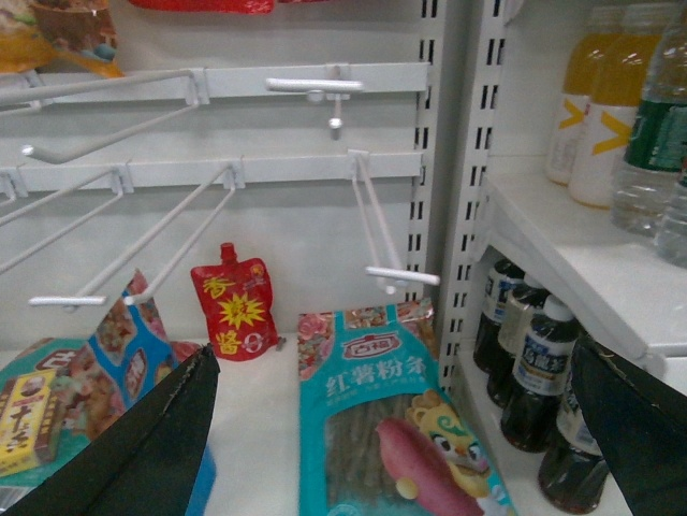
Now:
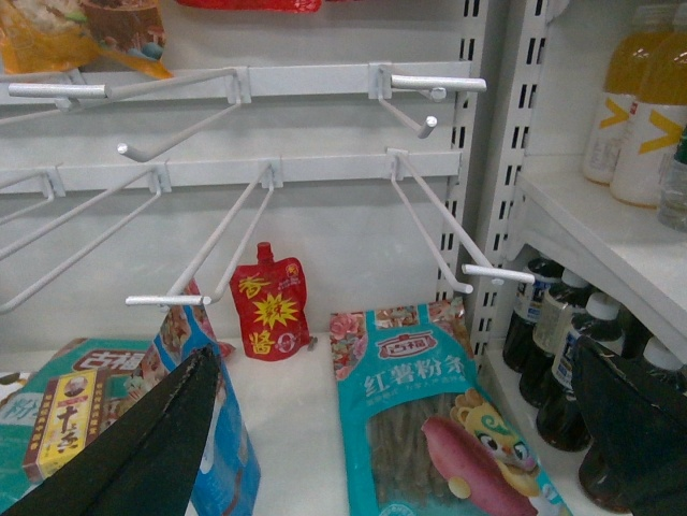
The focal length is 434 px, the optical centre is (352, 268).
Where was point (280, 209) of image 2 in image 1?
[245, 209]
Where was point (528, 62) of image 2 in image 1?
[488, 63]
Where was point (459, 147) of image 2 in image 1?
[423, 148]
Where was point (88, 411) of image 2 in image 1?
[42, 410]
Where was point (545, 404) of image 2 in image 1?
[508, 405]
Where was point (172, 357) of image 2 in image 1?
[110, 356]
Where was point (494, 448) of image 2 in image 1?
[447, 449]
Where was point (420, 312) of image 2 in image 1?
[388, 312]
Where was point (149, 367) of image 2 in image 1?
[80, 366]
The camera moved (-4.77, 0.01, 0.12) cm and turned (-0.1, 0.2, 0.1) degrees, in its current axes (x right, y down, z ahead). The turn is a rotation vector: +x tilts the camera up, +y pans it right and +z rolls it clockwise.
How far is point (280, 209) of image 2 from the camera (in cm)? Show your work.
In image 1: (245, 209)
Lens distortion: small
Corrected for the turn = (245, 209) rotated by (0.1, -0.2, -0.1) degrees = (243, 208)
Disparity in x = 243 − 280 = -37 px
Pixels from centre = 243 − 352 = -109 px
Depth = (focal length × move right − pixels from centre × move ahead) ÷ disparity = (434 × (-4.77) − (-109) × 0.12) ÷ (-37) = (-2070.18 − (-13.08)) ÷ (-37) = -2057.1 ÷ (-37) = 55.6 cm
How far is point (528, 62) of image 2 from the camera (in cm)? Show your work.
In image 1: (488, 63)
Lens distortion: small
Corrected for the turn = (488, 63) rotated by (0.1, -0.2, -0.1) degrees = (486, 62)
Disparity in x = 486 − 528 = -42 px
Pixels from centre = 486 − 352 = 134 px
Depth = (focal length × move right − pixels from centre × move ahead) ÷ disparity = (434 × (-4.77) − 134 × 0.12) ÷ (-42) = (-2070.18 − 16.08) ÷ (-42) = -2086.26 ÷ (-42) = 49.7 cm
